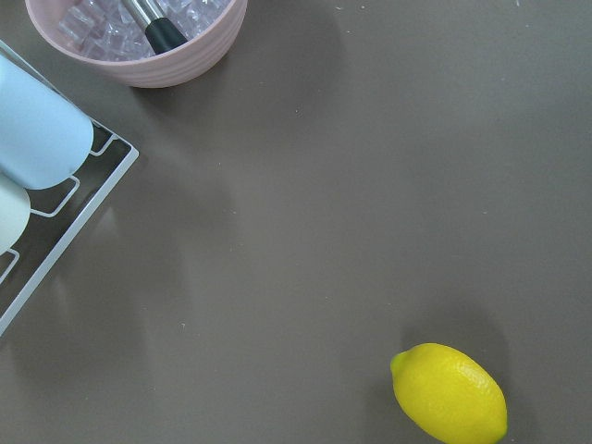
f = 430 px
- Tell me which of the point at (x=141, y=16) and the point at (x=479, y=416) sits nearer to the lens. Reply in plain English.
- Of the point at (x=141, y=16) and the point at (x=479, y=416), the shallower in depth is the point at (x=479, y=416).
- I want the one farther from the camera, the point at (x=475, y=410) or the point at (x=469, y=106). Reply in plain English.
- Between the point at (x=475, y=410) and the point at (x=469, y=106), the greater distance from the camera belongs to the point at (x=469, y=106).
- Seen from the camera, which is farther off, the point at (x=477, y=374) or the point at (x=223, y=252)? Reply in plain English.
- Comparing how far the point at (x=477, y=374) and the point at (x=223, y=252) are from the camera, the farther is the point at (x=223, y=252).
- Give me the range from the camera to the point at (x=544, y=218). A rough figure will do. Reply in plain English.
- The range from the camera to the point at (x=544, y=218) is 38 cm.
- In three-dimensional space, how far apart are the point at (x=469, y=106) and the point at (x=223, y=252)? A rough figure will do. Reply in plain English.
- The Euclidean distance from the point at (x=469, y=106) to the point at (x=223, y=252) measures 27 cm.
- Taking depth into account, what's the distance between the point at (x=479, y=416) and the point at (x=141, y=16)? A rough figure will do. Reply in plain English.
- Between the point at (x=479, y=416) and the point at (x=141, y=16), the distance is 41 cm.
